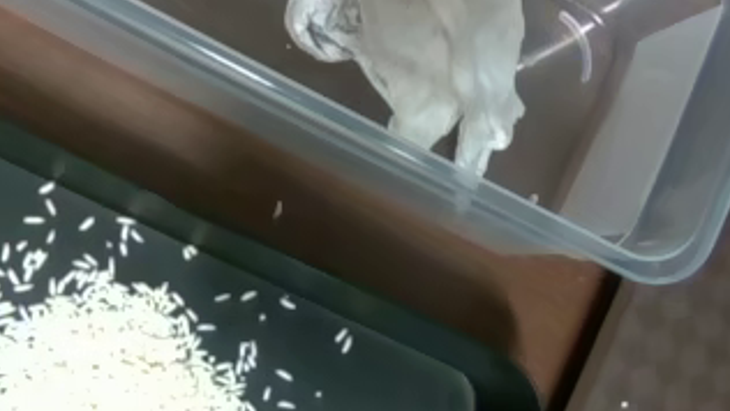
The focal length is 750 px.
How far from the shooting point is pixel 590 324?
0.318 metres

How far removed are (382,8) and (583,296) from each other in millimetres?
150

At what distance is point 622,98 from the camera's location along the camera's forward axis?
315 mm

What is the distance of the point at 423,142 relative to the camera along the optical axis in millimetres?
270

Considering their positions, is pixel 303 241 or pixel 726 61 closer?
pixel 726 61

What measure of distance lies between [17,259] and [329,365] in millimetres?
122

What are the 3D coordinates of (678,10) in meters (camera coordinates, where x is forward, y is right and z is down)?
(0.292, 0.117, -0.073)

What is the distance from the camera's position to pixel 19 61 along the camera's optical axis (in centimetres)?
27.7

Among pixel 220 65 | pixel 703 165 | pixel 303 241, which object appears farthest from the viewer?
pixel 303 241

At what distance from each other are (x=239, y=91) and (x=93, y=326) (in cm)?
11.3

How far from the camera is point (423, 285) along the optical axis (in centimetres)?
30.3

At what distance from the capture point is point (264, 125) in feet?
0.888

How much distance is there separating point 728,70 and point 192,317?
0.204m

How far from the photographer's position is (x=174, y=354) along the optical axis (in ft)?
0.903

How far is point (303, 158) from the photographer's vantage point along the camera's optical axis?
0.293m

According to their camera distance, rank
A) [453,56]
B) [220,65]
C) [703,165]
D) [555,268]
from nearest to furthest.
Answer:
[220,65] < [703,165] < [453,56] < [555,268]

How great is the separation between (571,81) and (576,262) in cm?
7.6

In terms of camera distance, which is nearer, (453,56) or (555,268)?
(453,56)

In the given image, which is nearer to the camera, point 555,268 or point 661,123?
point 661,123

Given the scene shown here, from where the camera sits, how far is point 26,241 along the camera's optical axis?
267mm

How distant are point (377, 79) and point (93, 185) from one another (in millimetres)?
110

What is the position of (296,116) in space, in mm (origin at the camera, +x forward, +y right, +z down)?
(219, -20, -26)

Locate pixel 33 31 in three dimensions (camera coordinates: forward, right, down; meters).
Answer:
(0.280, -0.125, -0.065)
